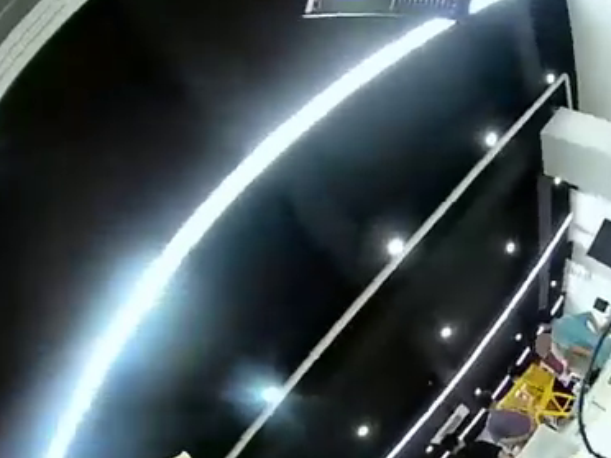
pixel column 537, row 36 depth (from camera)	320 cm
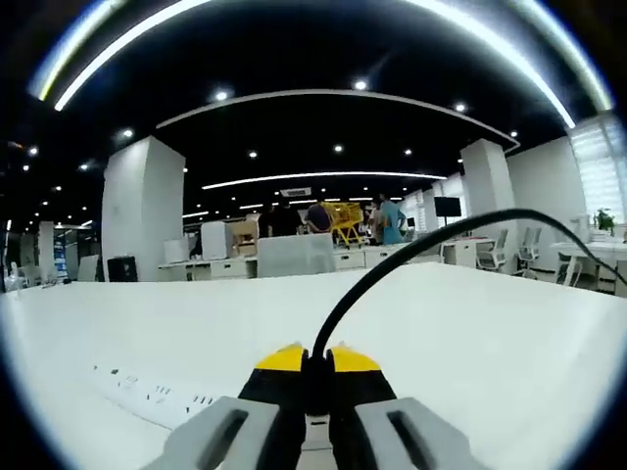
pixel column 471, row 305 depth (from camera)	26 cm
